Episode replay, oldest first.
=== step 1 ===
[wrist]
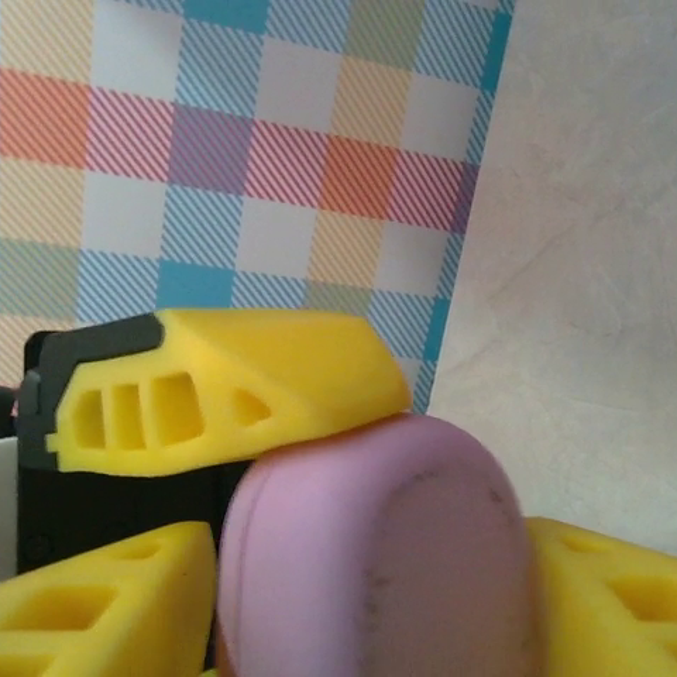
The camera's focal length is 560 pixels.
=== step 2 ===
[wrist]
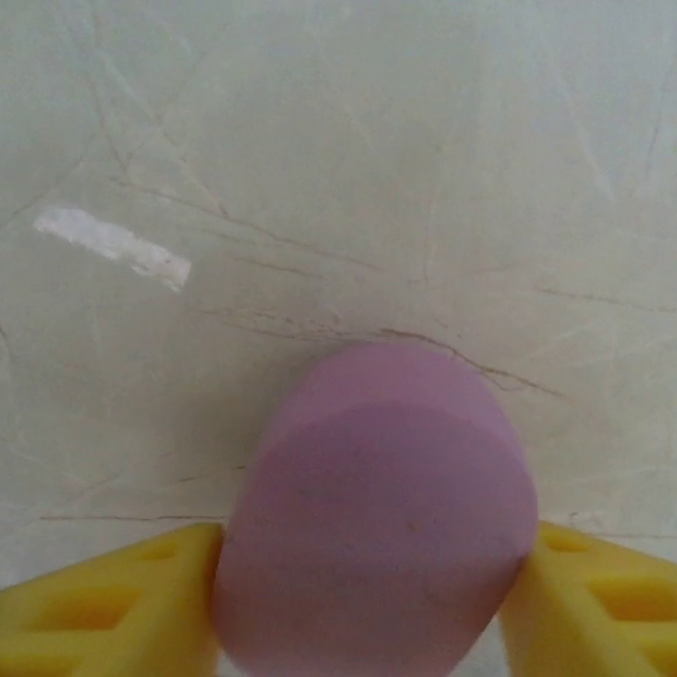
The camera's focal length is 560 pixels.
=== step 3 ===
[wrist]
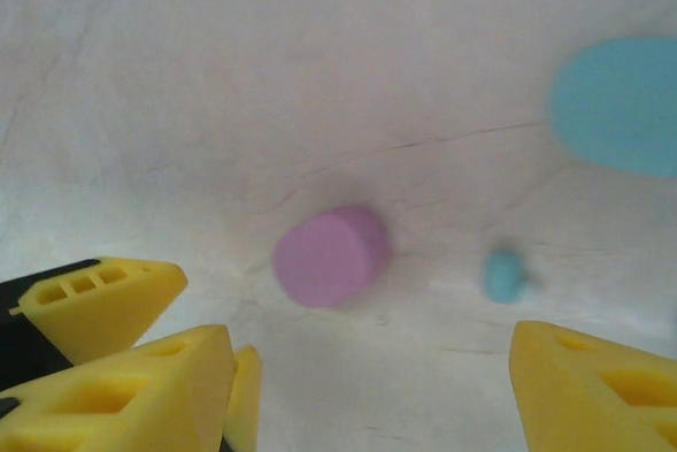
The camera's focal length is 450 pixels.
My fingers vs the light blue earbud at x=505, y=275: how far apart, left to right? right 55 millimetres
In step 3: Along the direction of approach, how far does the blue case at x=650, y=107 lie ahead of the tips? 61 millimetres
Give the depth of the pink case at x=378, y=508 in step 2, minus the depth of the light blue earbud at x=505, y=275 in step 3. -108 millimetres
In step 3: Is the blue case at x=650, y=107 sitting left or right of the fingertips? right
